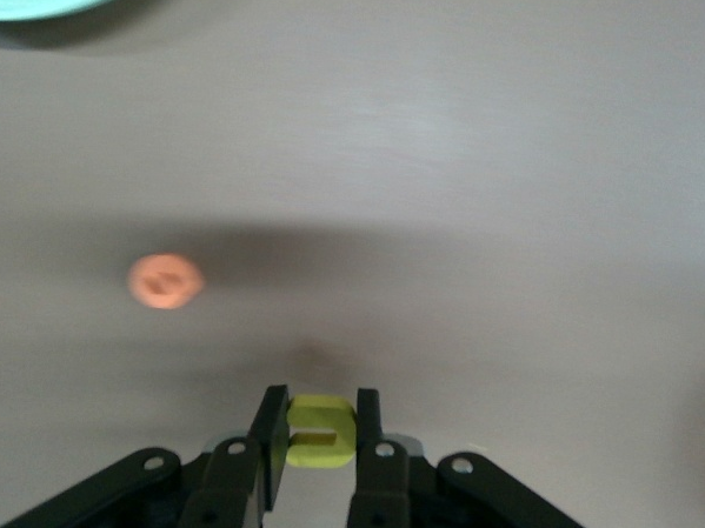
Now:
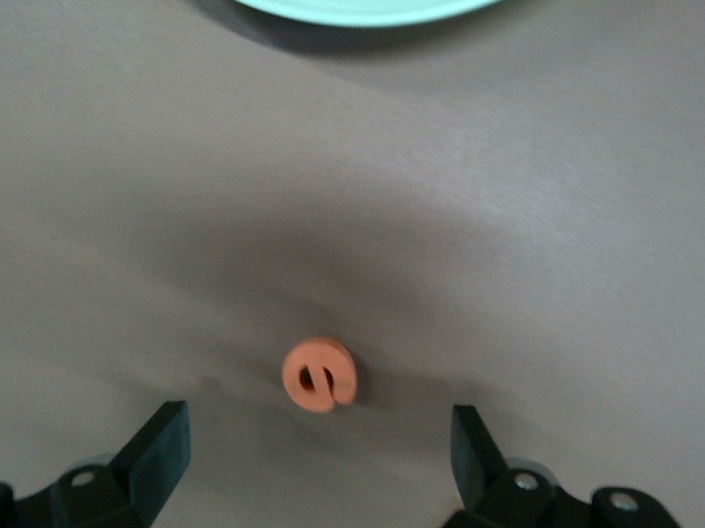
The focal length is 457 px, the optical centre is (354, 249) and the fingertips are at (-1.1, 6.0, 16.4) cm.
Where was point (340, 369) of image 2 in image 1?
[180, 269]
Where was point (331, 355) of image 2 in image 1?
[165, 262]
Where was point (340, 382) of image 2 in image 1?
[186, 278]
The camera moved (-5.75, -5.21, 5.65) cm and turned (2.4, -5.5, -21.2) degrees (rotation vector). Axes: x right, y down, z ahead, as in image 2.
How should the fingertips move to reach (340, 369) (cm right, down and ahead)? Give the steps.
In image 1: (180, 269)
Lens distortion: small
Corrected for the turn = (180, 269) rotated by (-2.4, 5.5, 21.2) degrees = (229, 232)
Disparity in y = 232 - 369 = -137 px
Pixels from centre = 232 - 249 = -17 px
Depth = (focal length * move down - pixels from centre * move ahead) / disparity = (457 * (-5.21) - (-17) * 5.65) / (-137) = (-2380.97 - (-96.05)) / (-137) = -2284.92 / (-137) = 16.7 cm
Right of the camera = (x - centre x) * depth / focal length = (340 - 354) * 16.7 / 457 = -0.5 cm
Down from the camera = (y - centre y) * depth / focal length = (369 - 249) * 16.7 / 457 = 4.4 cm
Offset = (right, down, depth) - fingertips = (-0.5, 4.4, 16.7) - (-1.1, 6.0, 16.4) = (0.6, -1.6, 0.3) cm
If I closed now, would that point be between the fingertips? maybe
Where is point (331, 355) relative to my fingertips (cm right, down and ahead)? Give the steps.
In image 1: (165, 262)
Lens distortion: small
Corrected for the turn = (165, 262) rotated by (-2.4, 5.5, 21.2) degrees = (218, 221)
Disparity in y = 221 - 355 = -134 px
Pixels from centre = 221 - 249 = -28 px
Depth = (focal length * move down - pixels from centre * move ahead) / disparity = (457 * (-5.21) - (-28) * 5.65) / (-134) = (-2380.97 - (-158.2)) / (-134) = -2222.77 / (-134) = 16.6 cm
Right of the camera = (x - centre x) * depth / focal length = (331 - 354) * 16.6 / 457 = -0.8 cm
Down from the camera = (y - centre y) * depth / focal length = (355 - 249) * 16.6 / 457 = 3.9 cm
Offset = (right, down, depth) - fingertips = (-0.8, 3.9, 16.6) - (-1.1, 6.0, 16.4) = (0.3, -2.1, 0.2) cm
If I closed now, would that point be between the fingertips? no
